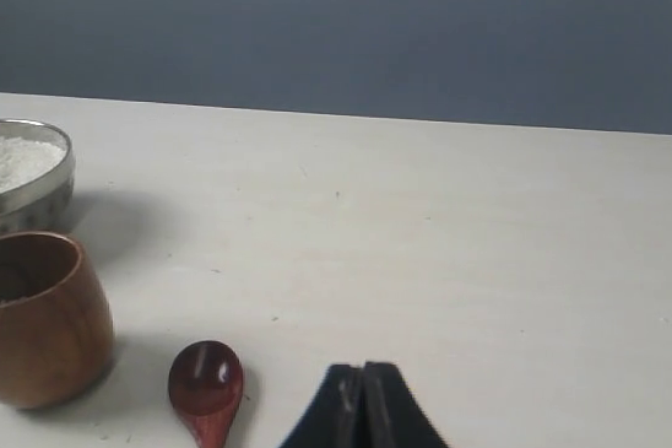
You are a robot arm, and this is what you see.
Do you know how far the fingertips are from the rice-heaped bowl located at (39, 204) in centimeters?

~38.5 cm.

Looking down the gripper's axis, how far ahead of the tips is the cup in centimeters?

~16.5 cm.

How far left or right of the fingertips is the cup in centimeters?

Left: 16.1 cm.

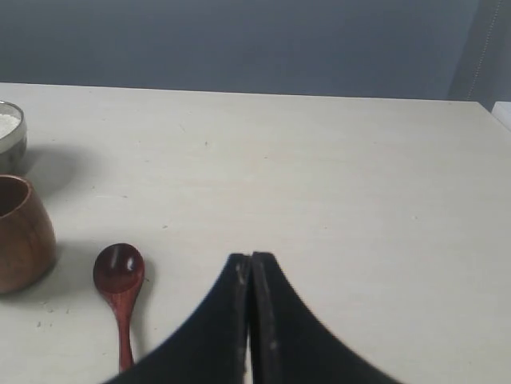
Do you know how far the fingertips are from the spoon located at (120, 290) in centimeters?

~23.0 cm.

